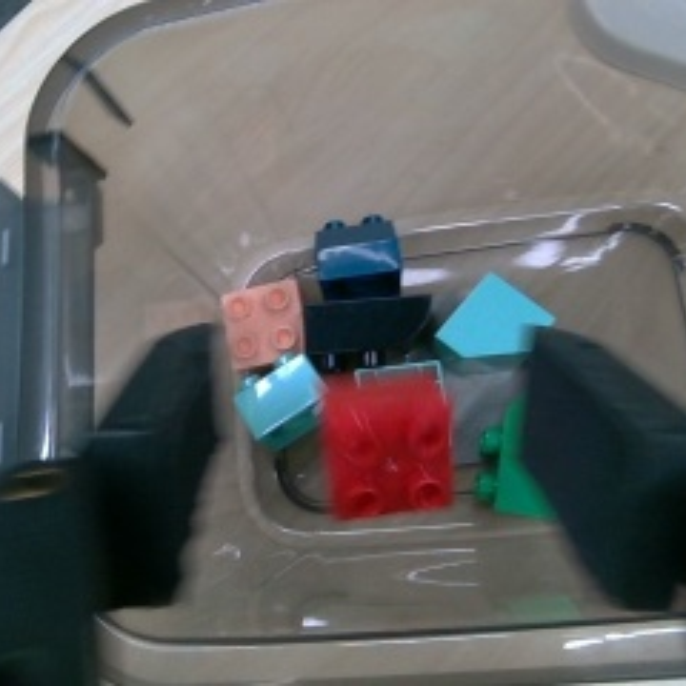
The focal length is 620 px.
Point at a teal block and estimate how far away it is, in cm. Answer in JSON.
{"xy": [487, 330], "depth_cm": 22.0}
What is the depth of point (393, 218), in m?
0.274
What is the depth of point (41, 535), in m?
0.060
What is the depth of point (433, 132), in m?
0.283
